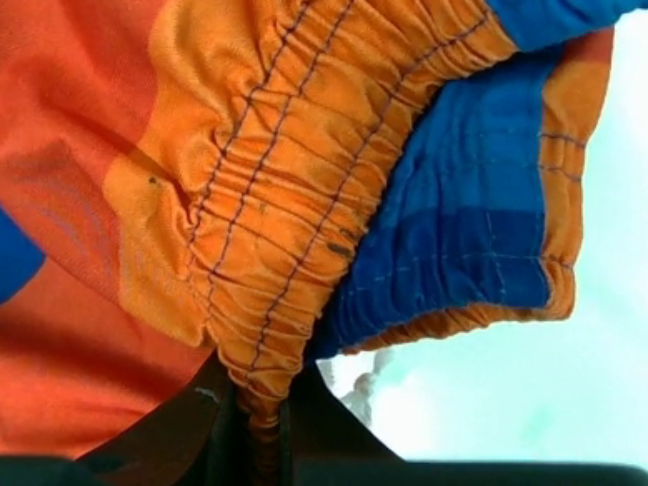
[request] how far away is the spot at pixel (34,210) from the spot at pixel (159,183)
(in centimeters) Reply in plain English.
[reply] roughly 5.7 centimetres
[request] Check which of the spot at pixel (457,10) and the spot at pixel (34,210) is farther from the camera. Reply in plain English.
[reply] I think the spot at pixel (34,210).
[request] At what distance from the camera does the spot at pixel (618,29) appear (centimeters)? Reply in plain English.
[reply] Roughly 22.1 centimetres.
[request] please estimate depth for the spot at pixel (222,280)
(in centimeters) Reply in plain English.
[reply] About 10.4 centimetres from the camera.
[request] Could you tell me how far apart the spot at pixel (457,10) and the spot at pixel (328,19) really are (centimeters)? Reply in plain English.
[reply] About 1.9 centimetres.
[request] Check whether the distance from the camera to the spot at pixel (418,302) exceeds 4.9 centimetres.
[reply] Yes
